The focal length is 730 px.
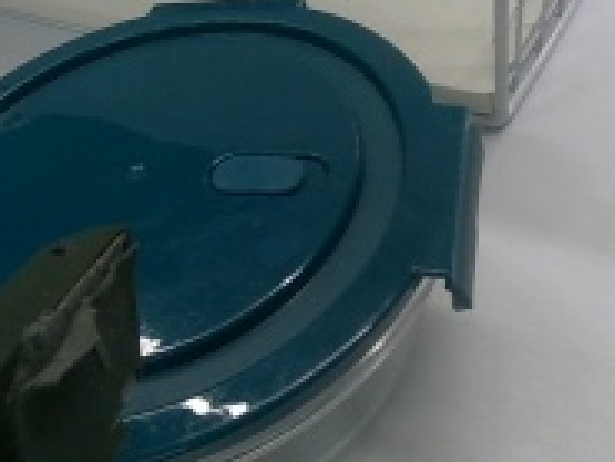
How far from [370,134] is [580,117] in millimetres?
117

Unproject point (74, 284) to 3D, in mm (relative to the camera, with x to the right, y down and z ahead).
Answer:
(-26, 6, 81)

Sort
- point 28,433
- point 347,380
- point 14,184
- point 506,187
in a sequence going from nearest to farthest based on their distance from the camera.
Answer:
point 28,433 < point 347,380 < point 14,184 < point 506,187

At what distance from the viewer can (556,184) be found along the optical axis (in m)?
0.241

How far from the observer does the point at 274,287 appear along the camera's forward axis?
149 mm

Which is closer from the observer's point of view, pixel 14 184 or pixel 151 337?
pixel 151 337

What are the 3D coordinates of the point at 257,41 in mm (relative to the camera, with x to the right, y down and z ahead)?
(-14, -55, 210)

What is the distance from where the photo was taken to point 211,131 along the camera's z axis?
0.187 metres

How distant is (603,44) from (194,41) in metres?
0.164

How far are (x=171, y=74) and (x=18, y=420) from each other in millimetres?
154

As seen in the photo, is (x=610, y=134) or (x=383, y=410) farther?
(x=610, y=134)

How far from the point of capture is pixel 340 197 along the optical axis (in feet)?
0.531

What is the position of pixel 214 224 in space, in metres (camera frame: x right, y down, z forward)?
(-0.021, -0.002, 0.164)

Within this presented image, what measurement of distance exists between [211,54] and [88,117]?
3.9 centimetres

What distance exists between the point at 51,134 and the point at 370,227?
9.7cm

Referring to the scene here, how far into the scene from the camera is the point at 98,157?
18.8cm

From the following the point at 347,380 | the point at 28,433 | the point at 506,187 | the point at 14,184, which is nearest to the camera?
the point at 28,433

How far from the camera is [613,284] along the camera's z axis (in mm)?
213

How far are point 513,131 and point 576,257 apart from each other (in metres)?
0.060

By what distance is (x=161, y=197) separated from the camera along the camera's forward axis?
174 millimetres

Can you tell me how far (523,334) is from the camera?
211 millimetres

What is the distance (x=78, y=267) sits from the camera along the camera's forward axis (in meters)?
0.085
